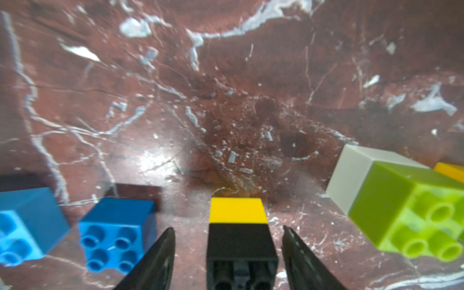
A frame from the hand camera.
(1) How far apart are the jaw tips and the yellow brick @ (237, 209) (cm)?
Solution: The distance separating the yellow brick @ (237, 209) from the fingertips is 1.8 centimetres.
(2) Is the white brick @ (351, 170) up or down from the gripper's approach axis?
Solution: In gripper coordinates, pointing straight at the white brick @ (351, 170) requires the gripper to move up.
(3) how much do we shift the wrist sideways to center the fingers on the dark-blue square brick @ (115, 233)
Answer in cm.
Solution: Taken left-right from the claw, the dark-blue square brick @ (115, 233) is located 6.1 centimetres left.
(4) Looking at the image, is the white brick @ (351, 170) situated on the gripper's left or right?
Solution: For alignment with the white brick @ (351, 170), the direction of travel is right.
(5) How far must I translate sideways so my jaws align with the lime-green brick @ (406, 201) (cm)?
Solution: For the fingers to line up with the lime-green brick @ (406, 201), the hand should shift 6.8 centimetres right.
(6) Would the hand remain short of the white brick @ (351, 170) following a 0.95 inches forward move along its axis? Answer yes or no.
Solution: no
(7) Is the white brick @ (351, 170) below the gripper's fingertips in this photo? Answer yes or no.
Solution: No.
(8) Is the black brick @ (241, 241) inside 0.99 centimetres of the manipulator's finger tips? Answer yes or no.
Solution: no
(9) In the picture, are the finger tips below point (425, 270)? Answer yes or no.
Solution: No.
